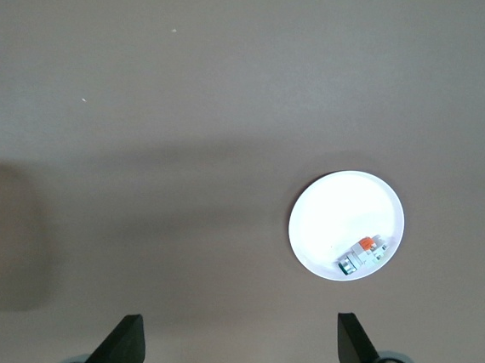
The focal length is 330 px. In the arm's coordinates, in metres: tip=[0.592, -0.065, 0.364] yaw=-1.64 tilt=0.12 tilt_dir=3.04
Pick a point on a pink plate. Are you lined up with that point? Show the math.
Pink plate: pixel (329, 217)
Spot straight below the gripper: (253, 184)
Offset right in the image ≈ 0.121 m
Offset up in the image ≈ -0.054 m
Image right, in the arm's axes = (cos(yaw), sin(yaw)) = (cos(-1.64), sin(-1.64)) = (-0.069, -0.998)
Image up, in the arm's axes = (-sin(yaw), cos(yaw)) = (0.998, -0.069)
Move = offset right * image right + offset up * image up = 0.121 * (-0.069, -0.998) + (-0.054) * (0.998, -0.069) = (-0.062, -0.117) m
New position = tip + move = (0.592, -0.065) + (-0.062, -0.117) = (0.530, -0.182) m
Length of the move = sqrt((-0.062)^2 + (-0.117)^2) = 0.132 m
Lined up (within 0.02 m)? 0.132 >= 0.02, so no
